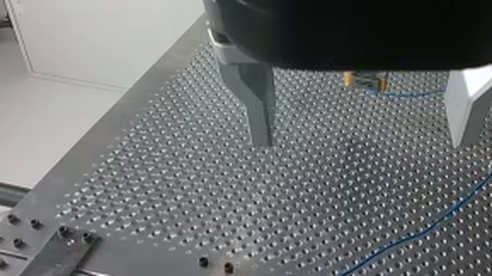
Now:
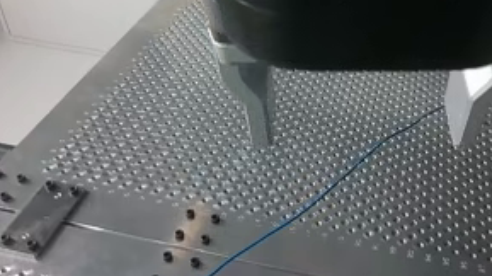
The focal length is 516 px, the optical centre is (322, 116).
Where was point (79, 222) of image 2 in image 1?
[90, 270]
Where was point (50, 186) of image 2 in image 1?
[63, 232]
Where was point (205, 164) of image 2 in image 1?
[219, 209]
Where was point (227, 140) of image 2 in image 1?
[241, 183]
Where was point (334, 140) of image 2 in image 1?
[350, 183]
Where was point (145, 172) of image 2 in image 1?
[159, 218]
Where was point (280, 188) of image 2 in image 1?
[295, 234]
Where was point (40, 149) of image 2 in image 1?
[54, 193]
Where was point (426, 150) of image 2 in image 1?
[445, 195]
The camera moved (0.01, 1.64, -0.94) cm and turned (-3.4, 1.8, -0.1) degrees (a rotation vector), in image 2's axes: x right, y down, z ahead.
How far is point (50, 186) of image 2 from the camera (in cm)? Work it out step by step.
Same point in image 1: (63, 232)
Lens distortion: small
With the camera's turn undone = (63, 232) rotated by (3.4, -1.8, 0.1) degrees = (45, 201)
Disparity in y = 201 - 186 = 15 px
Pixels from centre = 201 - 116 = 85 px
Depth = (focal length * move down - pixels from centre * move ahead) / disparity = (516 * 1.64 - 85 * (-0.94)) / 15 = (846.24 - (-79.9)) / 15 = 926.14 / 15 = 61.7 cm
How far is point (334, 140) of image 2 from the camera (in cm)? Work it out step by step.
Same point in image 1: (350, 183)
Lens distortion: small
With the camera's turn undone = (350, 183) rotated by (3.4, -1.8, 0.1) degrees = (334, 152)
Disparity in y = 152 - 140 = 12 px
Pixels from centre = 152 - 116 = 36 px
Depth = (focal length * move down - pixels from centre * move ahead) / disparity = (516 * 1.64 - 36 * (-0.94)) / 12 = (846.24 - (-33.84)) / 12 = 880.08 / 12 = 73.3 cm
